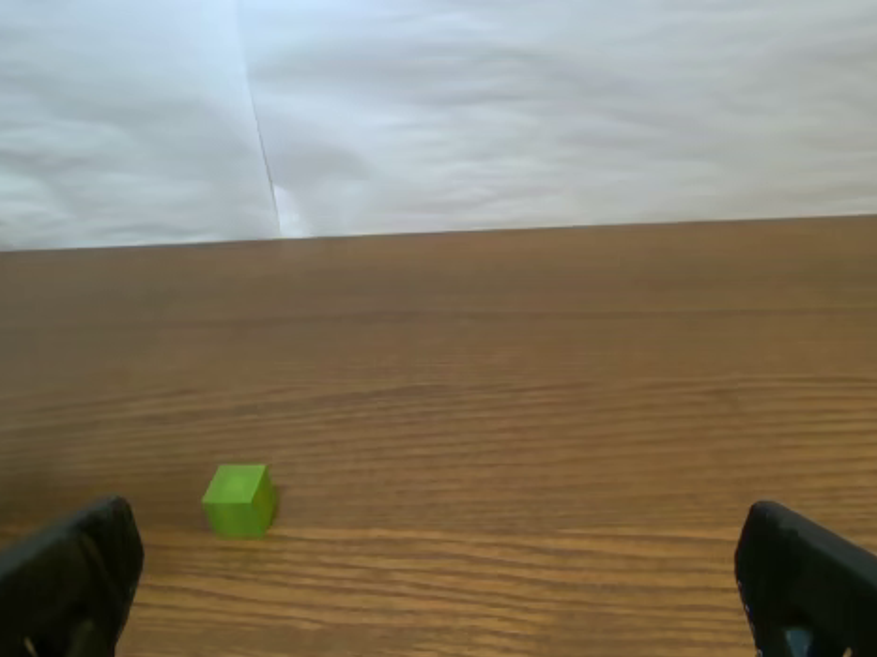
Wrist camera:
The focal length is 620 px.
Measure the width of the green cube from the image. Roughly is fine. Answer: around 37 millimetres
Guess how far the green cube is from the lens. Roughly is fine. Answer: around 308 millimetres
